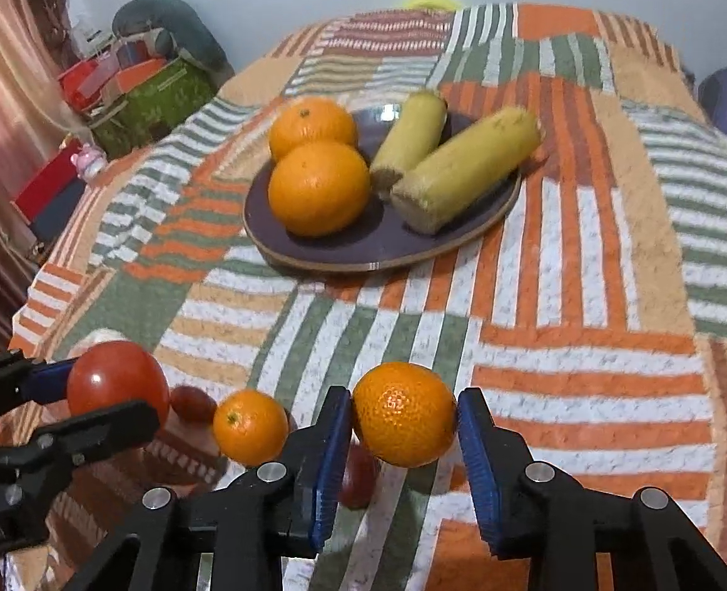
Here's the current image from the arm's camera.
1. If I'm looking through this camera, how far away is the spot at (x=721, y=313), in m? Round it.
0.14 metres
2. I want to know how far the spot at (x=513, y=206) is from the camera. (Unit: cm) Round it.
22 centimetres
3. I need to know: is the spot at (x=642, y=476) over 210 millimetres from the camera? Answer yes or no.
No
